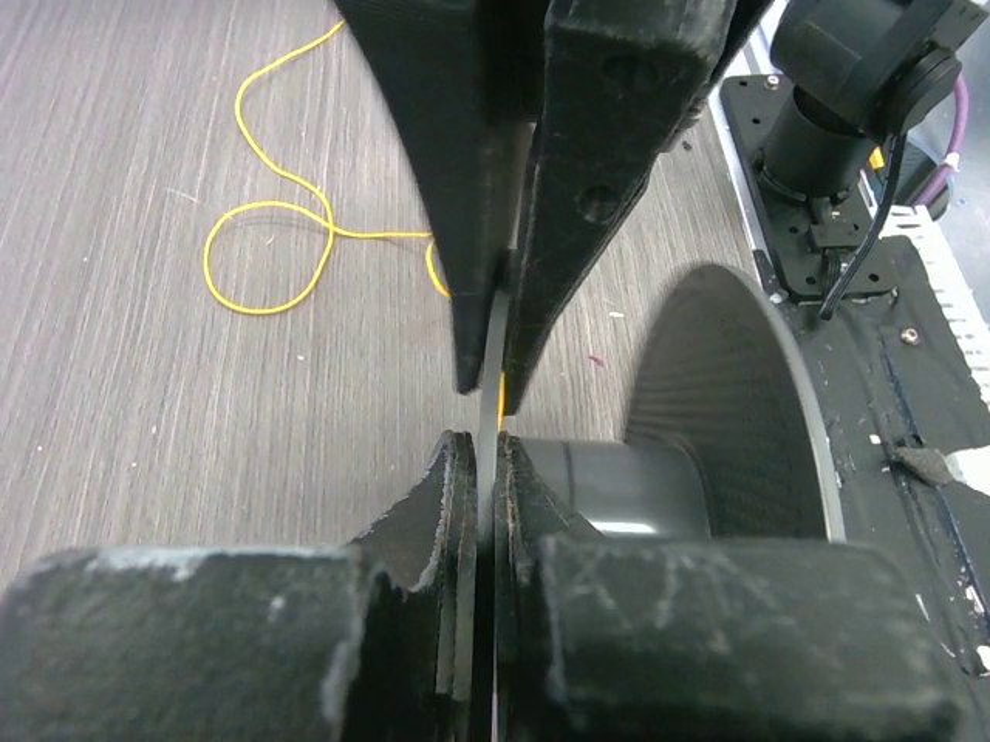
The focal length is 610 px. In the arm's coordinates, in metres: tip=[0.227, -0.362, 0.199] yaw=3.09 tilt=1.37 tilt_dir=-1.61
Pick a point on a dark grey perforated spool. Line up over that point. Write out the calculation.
Dark grey perforated spool: pixel (723, 390)
Where the gripper would land: (482, 448)
Error right in the image ≈ 0.063 m
Error up in the image ≈ 0.017 m
Image right, in the arm's axes = (cos(yaw), sin(yaw)) = (cos(3.09), sin(3.09)) = (-0.999, 0.052)
Image up, in the arm's axes = (-sin(yaw), cos(yaw)) = (-0.052, -0.999)
Move = error right × image right + error up × image up = 0.063 × (-0.999, 0.052) + 0.017 × (-0.052, -0.999) = (-0.064, -0.014) m
New position = tip + move = (0.227, -0.362) + (-0.064, -0.014) = (0.163, -0.376) m
Length of the move = √((-0.064)² + (-0.014)²) = 0.066 m
Already lined up (within 0.02 m)? 0.066 ≥ 0.02, so no
